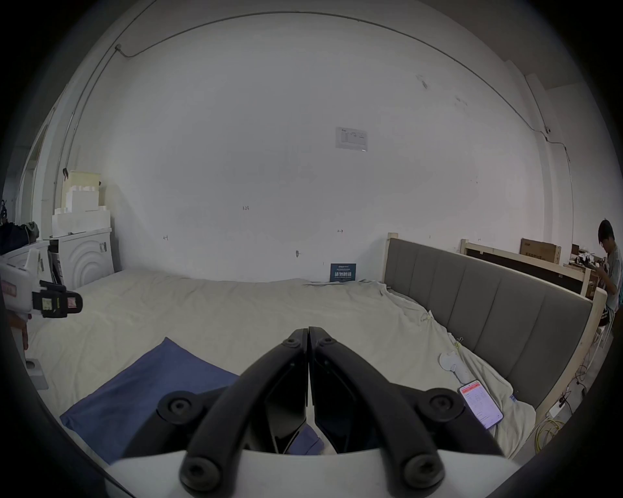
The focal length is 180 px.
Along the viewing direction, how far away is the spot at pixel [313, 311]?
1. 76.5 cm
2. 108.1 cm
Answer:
1.
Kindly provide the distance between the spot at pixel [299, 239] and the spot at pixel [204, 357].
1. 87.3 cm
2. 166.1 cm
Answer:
1.
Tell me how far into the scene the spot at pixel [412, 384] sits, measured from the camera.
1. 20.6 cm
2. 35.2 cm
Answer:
2.
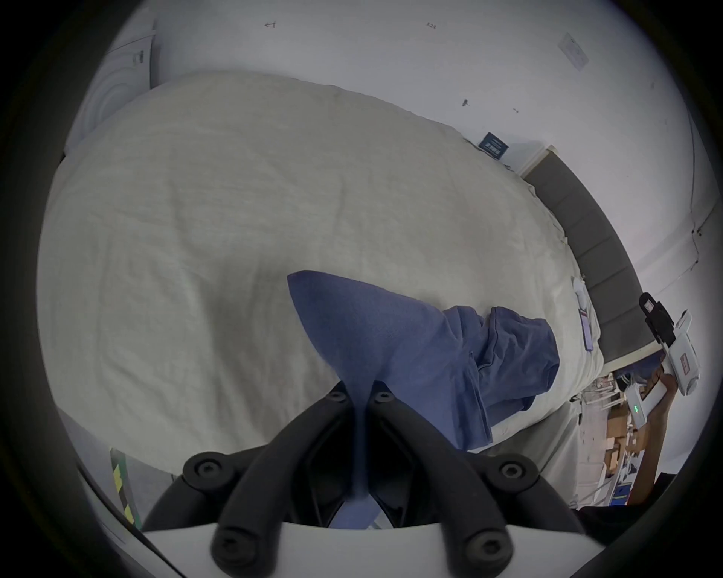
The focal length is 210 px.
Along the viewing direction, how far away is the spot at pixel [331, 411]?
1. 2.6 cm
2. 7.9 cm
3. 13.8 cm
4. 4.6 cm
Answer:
2.
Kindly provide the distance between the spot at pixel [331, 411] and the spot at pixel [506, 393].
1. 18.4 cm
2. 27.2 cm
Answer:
2.
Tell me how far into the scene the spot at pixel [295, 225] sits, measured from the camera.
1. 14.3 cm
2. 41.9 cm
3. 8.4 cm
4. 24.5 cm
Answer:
4.
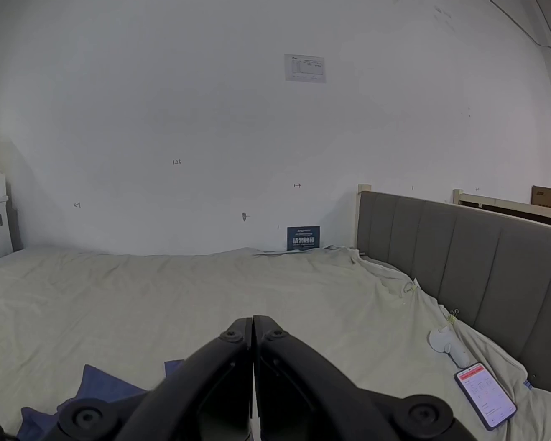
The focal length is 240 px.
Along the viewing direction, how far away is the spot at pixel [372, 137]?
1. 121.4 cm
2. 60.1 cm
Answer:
1.
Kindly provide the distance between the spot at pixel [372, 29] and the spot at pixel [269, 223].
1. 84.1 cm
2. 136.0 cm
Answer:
2.
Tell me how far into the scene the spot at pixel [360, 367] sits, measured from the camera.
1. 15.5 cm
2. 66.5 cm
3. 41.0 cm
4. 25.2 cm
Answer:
3.
